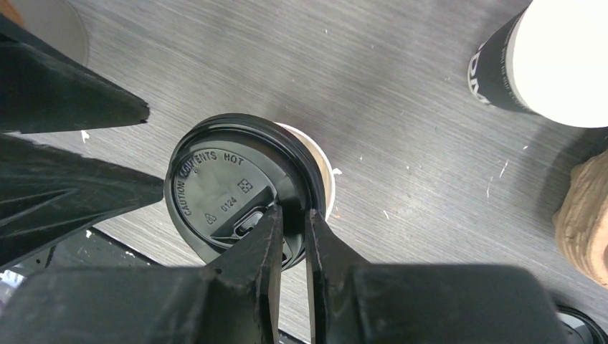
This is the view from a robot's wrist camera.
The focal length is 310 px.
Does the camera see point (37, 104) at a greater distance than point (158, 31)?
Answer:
no
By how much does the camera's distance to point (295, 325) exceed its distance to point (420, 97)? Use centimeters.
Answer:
6.5 cm
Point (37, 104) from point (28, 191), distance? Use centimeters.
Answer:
5.6 cm
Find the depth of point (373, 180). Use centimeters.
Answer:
30.4 cm
